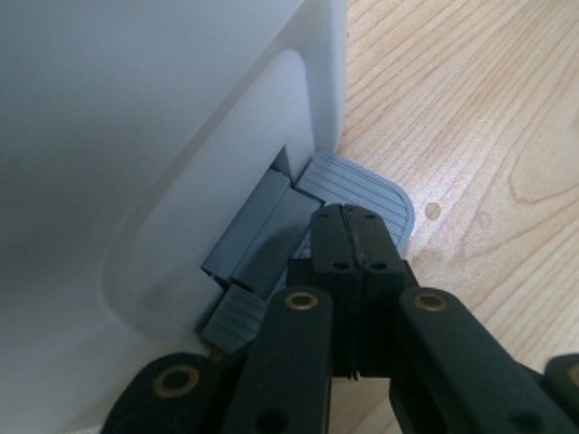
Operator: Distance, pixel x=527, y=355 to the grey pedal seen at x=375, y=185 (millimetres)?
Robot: 62
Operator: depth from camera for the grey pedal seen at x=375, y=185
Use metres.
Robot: 0.111
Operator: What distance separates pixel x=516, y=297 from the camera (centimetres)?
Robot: 11.0
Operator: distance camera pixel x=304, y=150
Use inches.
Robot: 4.5
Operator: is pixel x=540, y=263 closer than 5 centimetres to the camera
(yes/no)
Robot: no
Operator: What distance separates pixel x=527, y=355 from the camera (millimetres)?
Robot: 103
